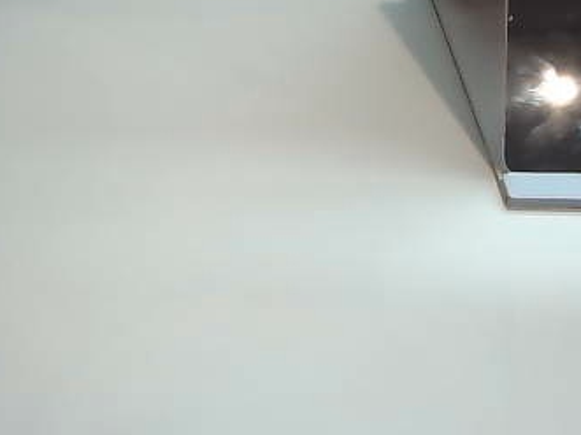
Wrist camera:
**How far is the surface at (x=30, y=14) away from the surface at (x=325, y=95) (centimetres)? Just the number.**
20.4

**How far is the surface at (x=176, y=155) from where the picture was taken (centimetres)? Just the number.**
36.5

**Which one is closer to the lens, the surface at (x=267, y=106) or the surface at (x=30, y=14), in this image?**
surface at (x=267, y=106)

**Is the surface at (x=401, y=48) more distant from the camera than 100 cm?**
nope

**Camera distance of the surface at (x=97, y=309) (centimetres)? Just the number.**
28.9

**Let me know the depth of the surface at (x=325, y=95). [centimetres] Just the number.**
40.9

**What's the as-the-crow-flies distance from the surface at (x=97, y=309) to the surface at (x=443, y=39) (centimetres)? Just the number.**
26.8

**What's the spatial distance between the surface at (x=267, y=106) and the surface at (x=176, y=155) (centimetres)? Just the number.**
6.1

